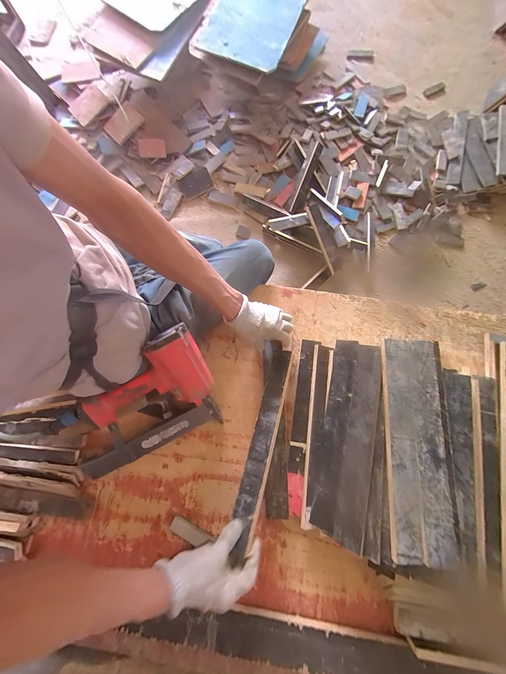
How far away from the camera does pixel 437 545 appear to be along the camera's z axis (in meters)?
0.365

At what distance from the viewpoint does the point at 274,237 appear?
1.348 m

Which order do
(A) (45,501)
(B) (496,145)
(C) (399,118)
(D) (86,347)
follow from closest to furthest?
(D) (86,347)
(A) (45,501)
(B) (496,145)
(C) (399,118)

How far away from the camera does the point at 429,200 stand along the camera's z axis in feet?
4.310

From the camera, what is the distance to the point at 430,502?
1.248 ft

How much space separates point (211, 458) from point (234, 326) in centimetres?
30.3

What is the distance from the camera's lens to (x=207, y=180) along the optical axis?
1483 millimetres

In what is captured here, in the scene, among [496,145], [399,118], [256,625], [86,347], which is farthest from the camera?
[399,118]

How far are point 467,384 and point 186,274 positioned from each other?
0.578 m

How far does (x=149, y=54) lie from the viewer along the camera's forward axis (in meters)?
1.396

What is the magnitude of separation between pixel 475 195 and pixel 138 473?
203.5 centimetres

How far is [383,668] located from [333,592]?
123 millimetres

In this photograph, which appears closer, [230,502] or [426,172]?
[230,502]

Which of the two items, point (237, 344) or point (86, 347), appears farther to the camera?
point (237, 344)

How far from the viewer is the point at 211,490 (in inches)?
19.59

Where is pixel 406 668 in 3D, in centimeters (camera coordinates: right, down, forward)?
(27.5, 59.2, 40.5)

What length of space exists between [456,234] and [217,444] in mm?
1664

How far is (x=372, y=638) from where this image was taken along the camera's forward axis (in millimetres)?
414

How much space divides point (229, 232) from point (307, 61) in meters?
1.302

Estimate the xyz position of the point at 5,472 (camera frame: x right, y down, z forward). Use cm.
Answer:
(-53.1, 29.0, 48.6)

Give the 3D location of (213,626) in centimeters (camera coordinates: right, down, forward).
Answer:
(-7.4, 54.8, 42.9)

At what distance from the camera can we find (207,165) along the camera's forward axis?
1463 mm

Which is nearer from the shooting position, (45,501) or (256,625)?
(256,625)
